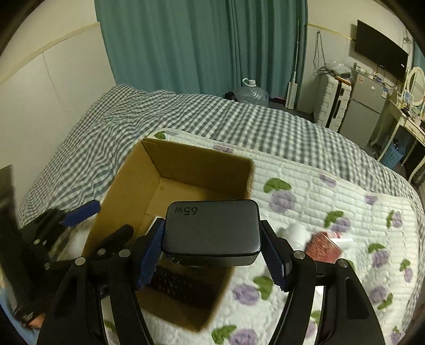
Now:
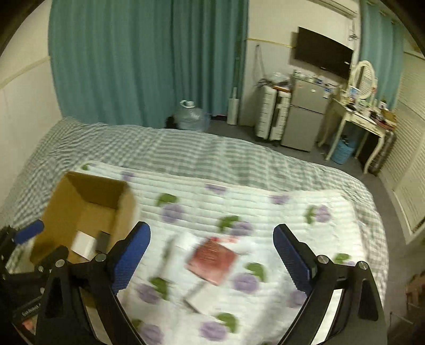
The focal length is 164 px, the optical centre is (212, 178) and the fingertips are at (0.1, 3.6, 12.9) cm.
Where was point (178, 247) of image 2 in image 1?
[293, 241]
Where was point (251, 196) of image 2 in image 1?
[353, 192]
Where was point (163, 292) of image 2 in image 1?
[267, 292]
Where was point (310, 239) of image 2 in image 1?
[387, 242]
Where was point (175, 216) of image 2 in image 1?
[285, 206]
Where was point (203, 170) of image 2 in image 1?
[311, 157]
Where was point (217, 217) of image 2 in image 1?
[326, 211]
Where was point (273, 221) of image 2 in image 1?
[365, 220]
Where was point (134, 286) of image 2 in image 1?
[232, 287]
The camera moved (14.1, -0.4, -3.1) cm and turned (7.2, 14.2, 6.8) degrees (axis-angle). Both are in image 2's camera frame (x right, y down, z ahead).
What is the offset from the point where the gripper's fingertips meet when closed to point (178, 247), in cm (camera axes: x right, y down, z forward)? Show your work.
Same point in image 1: (293, 241)
Lens distortion: too large to triangulate
Estimated depth ≈ 25.4 cm
Right of the camera ≈ -5.8 cm
Down from the camera ≈ 11.6 cm
From the fingertips = (right, down, depth) - fingertips = (-5.8, 11.6, 25.4) - (0.1, 3.6, 12.9) = (-5.9, 8.0, 12.5) cm
Is that point where the fingertips would close? no
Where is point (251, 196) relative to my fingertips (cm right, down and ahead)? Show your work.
Same point in image 1: (353, 192)
Lens distortion: too large to triangulate
Estimated depth ≈ 32.9 cm
Right of the camera ≈ 8.1 cm
Down from the camera ≈ 3.7 cm
From the fingertips = (right, down, depth) - fingertips = (8.1, 3.7, 32.9) - (0.1, 3.6, 12.9) = (8.0, 0.1, 20.0) cm
Is that point where the fingertips would close? no
